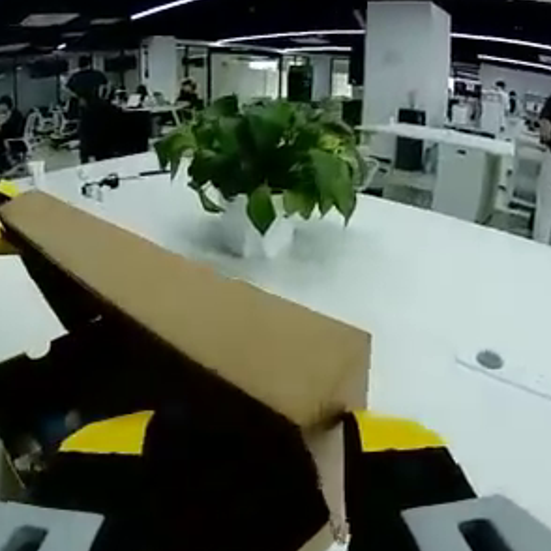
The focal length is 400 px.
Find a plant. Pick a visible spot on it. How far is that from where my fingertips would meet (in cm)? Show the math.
Where the fingertips would meet: pixel (282, 403), depth ≈ 12.8 cm
Plant: pixel (287, 150), depth ≈ 62.2 cm
Ahead = object depth − fingertip depth = 62.2 − 12.8 = 49.4 cm
Right of the fingertips ≈ 5.0 cm
Down from the fingertips ≈ -20.2 cm
Distance = √(ahead² + right² + down²) = √(49.4² + 5.0² + (-20.2)²) = 53.6 cm
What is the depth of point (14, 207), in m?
0.262
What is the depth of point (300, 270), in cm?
69.4
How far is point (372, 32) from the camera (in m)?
4.982
